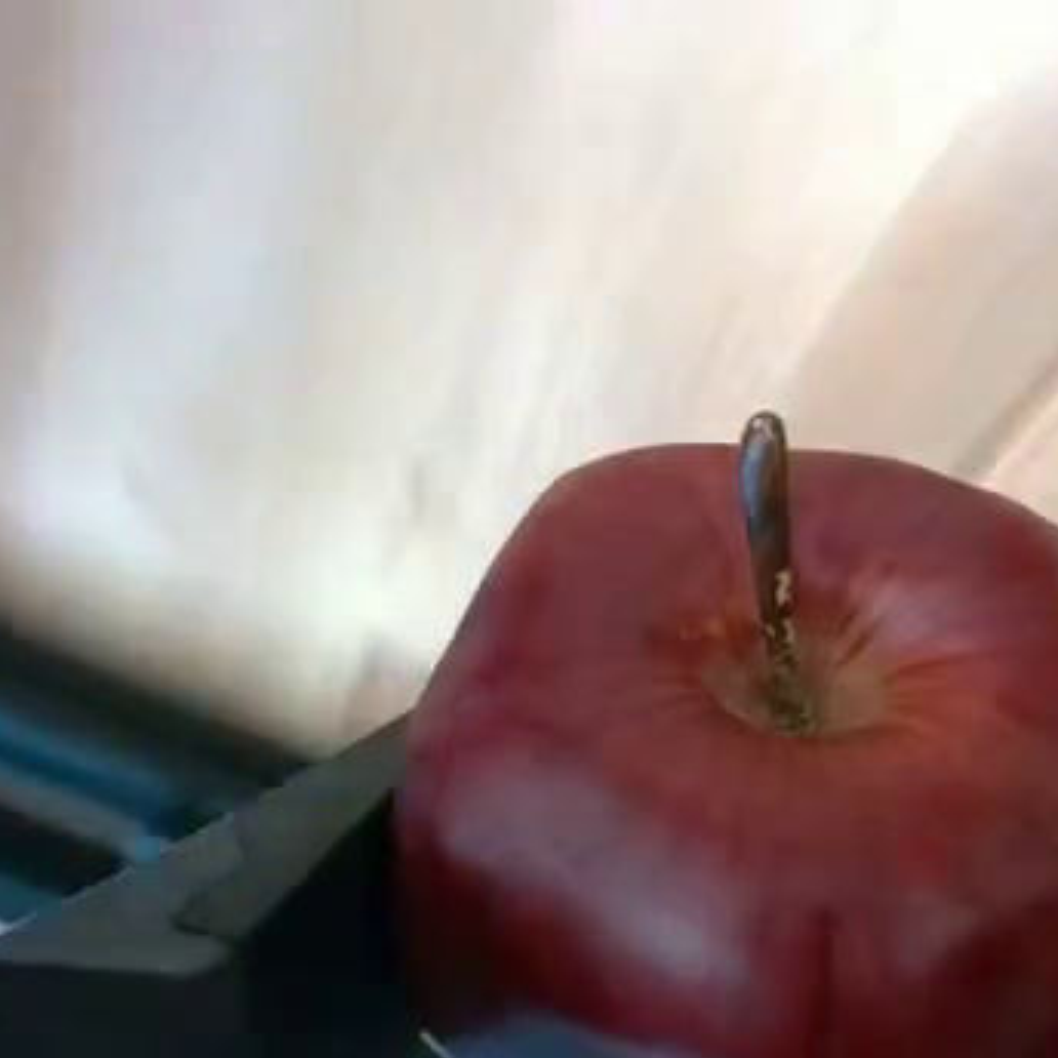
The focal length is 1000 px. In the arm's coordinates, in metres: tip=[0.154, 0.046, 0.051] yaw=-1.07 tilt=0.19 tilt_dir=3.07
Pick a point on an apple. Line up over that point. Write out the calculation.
Apple: pixel (767, 767)
Spot straight below the gripper: (763, 476)
Offset right in the picture ≈ 0.001 m
Offset up in the picture ≈ 0.018 m (as if seen from straight overhead; perspective puts the point's pixel below the landing spot)
Picture right, in the arm's axes = (cos(yaw), sin(yaw)) = (cos(-1.07), sin(-1.07)) = (0.480, -0.877)
Picture up, in the arm's axes = (-sin(yaw), cos(yaw)) = (0.877, 0.480)
Move = offset right · picture right + offset up · picture up = 0.001 · (0.480, -0.877) + 0.018 · (0.877, 0.480) = (0.016, 0.008) m
Target = tip + move = (0.154, 0.046) + (0.016, 0.008) = (0.170, 0.054) m
Length of the move = √(0.016² + 0.008²) = 0.018 m
Lined up before moving (within 0.02 m)? 0.018 < 0.02, so yes
